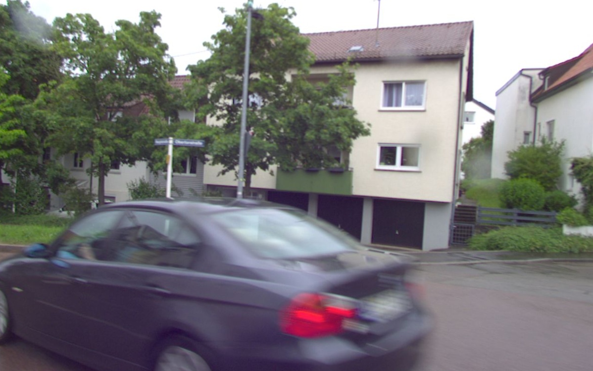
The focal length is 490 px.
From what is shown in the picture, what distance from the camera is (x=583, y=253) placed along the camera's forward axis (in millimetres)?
22391

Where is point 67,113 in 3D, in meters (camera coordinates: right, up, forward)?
(-8.84, 2.71, 18.19)

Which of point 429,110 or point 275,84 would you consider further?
point 429,110

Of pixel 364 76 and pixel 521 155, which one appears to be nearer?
pixel 364 76

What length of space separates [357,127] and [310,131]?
269 cm

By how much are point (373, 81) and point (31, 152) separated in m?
16.9

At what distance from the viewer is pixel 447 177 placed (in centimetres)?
2213

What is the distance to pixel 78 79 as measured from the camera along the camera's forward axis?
1760 cm

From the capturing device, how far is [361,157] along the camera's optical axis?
23.3 metres

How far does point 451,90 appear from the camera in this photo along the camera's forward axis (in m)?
22.1

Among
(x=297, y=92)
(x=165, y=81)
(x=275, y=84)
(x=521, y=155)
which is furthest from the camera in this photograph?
(x=521, y=155)

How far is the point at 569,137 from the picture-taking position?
24.8 m

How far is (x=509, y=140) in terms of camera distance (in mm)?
31655

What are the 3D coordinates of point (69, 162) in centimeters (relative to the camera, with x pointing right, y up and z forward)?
(-1418, 141, 2944)

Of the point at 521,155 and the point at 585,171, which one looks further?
the point at 521,155

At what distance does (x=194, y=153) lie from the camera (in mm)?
17702

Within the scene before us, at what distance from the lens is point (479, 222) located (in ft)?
76.2

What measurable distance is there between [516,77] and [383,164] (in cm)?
1275

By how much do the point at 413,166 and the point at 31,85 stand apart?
18.8m

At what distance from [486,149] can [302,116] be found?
2543 cm

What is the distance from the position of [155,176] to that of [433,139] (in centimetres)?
1278

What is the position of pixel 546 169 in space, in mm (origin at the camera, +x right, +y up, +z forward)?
(11508, 749, 24453)

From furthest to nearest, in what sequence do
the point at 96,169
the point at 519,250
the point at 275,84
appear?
the point at 519,250 > the point at 96,169 > the point at 275,84
